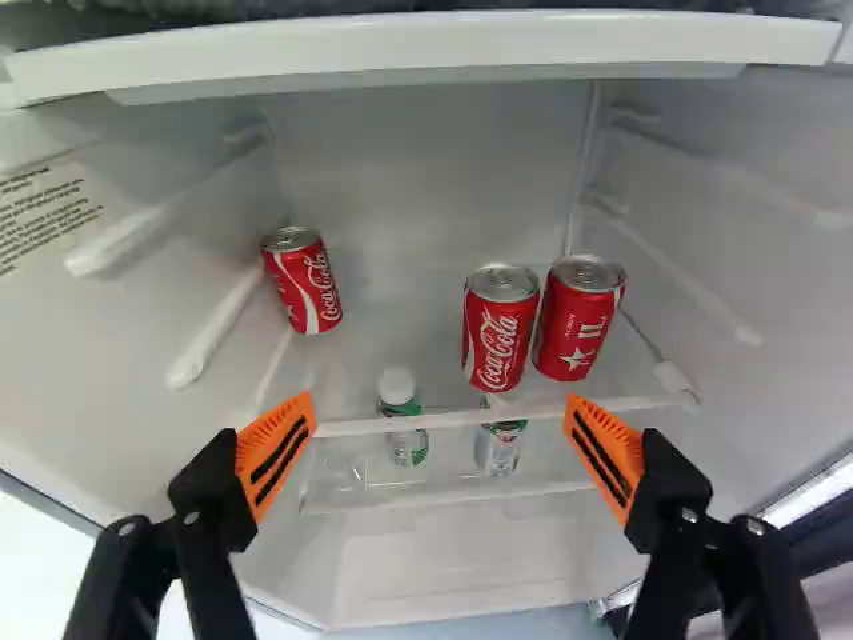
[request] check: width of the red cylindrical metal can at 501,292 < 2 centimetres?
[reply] no
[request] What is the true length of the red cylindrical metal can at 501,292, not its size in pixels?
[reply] 11.0 centimetres
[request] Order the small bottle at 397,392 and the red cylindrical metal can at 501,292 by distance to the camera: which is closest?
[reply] the red cylindrical metal can
